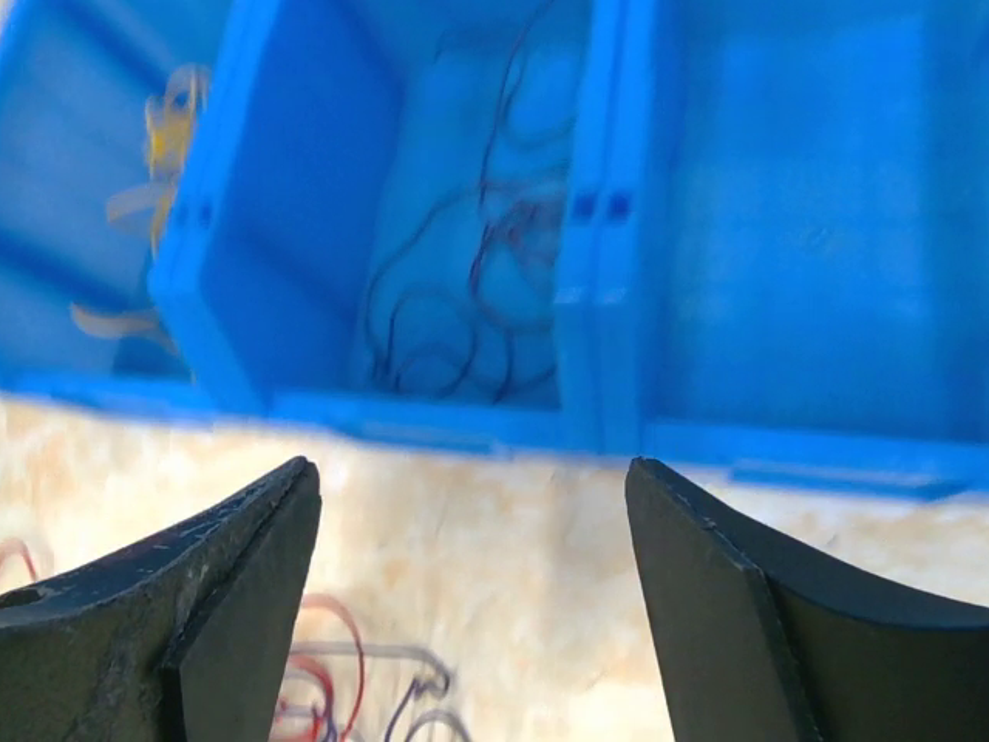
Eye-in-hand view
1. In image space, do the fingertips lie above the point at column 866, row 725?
yes
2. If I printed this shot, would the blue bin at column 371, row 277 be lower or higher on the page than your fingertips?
higher
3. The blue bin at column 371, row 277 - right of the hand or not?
no
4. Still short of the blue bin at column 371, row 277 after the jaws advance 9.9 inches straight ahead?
no
